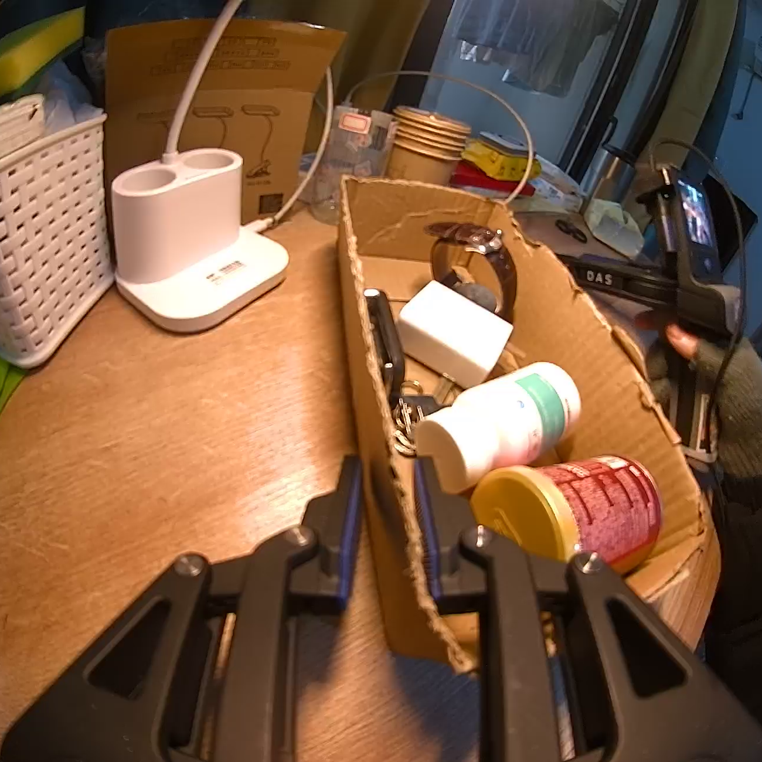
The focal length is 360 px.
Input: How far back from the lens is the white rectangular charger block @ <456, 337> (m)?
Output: 0.183 m
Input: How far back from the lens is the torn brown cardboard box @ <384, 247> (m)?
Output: 0.263 m
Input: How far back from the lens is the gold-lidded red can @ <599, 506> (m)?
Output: 0.095 m
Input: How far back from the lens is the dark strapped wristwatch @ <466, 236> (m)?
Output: 0.193 m
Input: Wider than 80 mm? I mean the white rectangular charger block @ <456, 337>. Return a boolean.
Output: false
